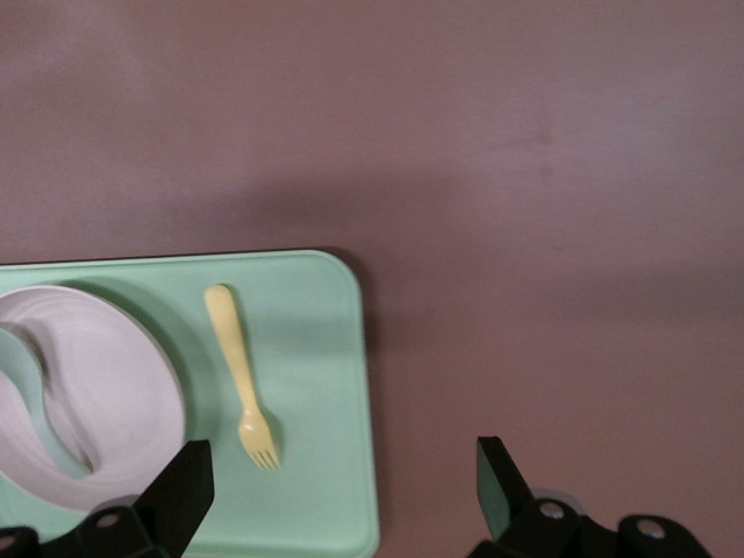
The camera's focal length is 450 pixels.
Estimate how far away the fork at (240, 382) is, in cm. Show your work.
Physical size ≈ 15.6 cm
Endpoints: (214, 285), (264, 468)
Size in the image = √((264 - 214)² + (468 - 285)²) = 190 px
Distance = focal length × physical size / size in the image = 450 × 15.6 / 190 = 36.9 cm
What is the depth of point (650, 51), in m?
0.268
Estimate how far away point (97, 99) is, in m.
0.323
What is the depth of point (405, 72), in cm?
29.0
